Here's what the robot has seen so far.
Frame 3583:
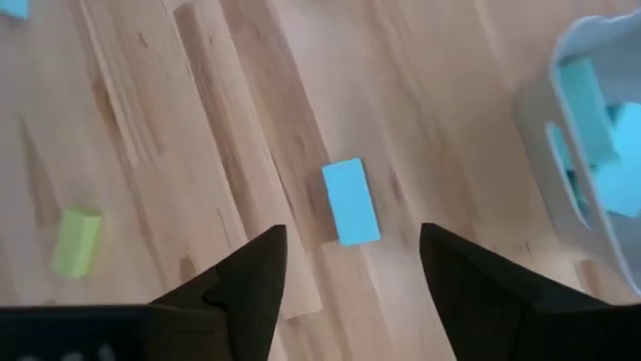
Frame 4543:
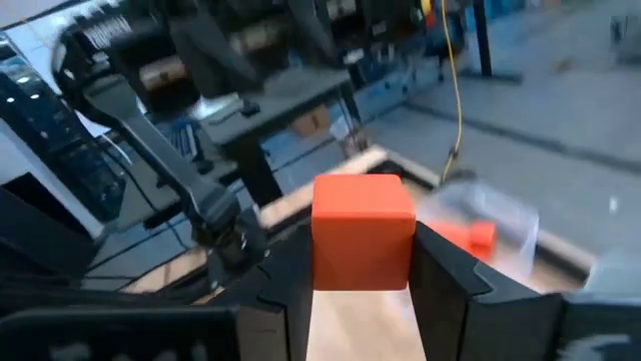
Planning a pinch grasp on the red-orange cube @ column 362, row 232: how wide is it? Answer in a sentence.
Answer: The true width of the red-orange cube @ column 362, row 232 is 3.0 cm.
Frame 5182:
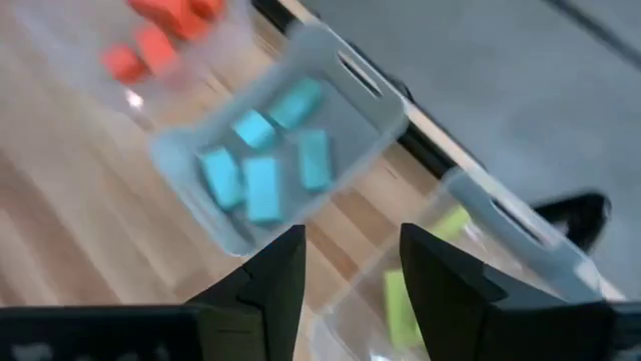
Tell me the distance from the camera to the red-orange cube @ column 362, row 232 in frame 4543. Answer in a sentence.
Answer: The depth of the red-orange cube @ column 362, row 232 in frame 4543 is 9.4 cm.
